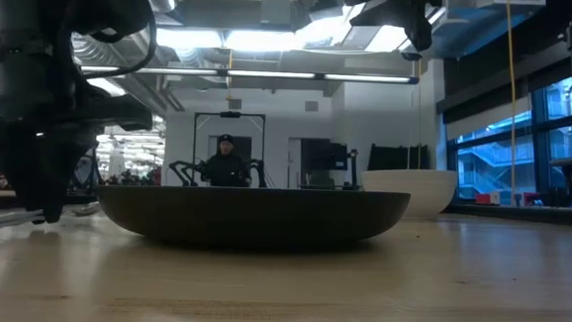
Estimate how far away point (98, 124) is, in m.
0.25
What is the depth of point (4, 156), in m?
0.26
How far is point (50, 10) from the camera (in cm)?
26.5
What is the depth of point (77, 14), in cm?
25.3
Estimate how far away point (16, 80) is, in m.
0.26
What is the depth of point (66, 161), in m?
0.29
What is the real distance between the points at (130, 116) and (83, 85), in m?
0.10
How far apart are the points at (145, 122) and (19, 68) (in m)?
0.10
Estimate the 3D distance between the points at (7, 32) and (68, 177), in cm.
12.7
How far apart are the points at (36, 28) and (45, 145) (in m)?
0.10
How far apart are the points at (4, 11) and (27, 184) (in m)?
0.14
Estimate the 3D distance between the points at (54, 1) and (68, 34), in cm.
4.6
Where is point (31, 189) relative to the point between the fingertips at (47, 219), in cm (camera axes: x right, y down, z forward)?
-0.7, -2.7, -0.9
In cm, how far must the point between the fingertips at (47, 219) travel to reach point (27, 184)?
3.4
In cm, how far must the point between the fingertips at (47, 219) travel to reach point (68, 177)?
3.9
